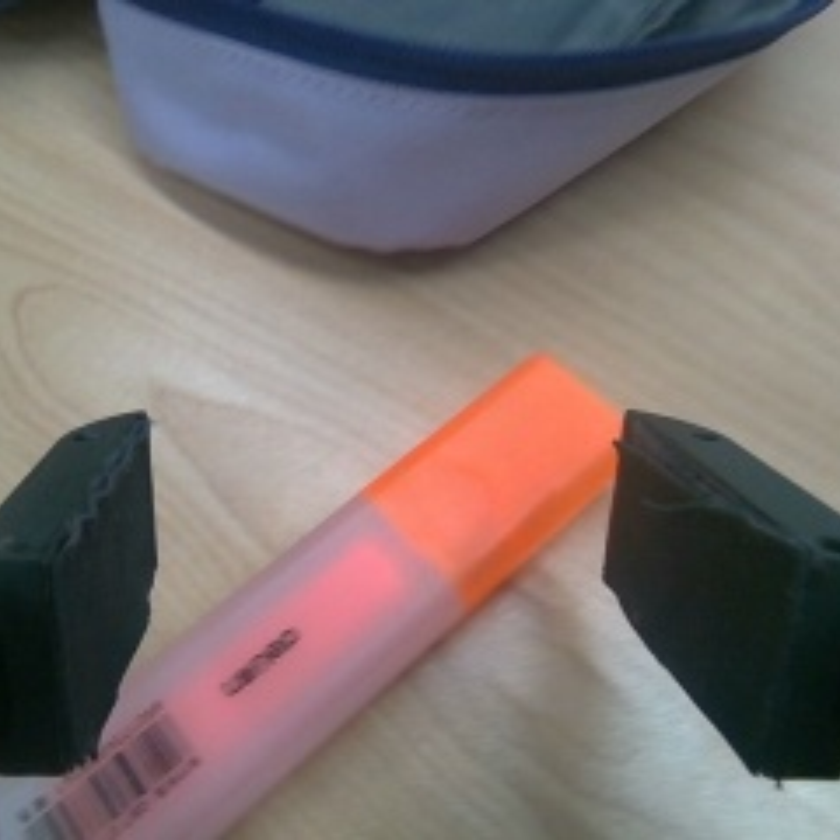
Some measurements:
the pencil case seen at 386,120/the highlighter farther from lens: the pencil case
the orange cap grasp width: 2 cm
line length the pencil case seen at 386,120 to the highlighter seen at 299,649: 9 cm
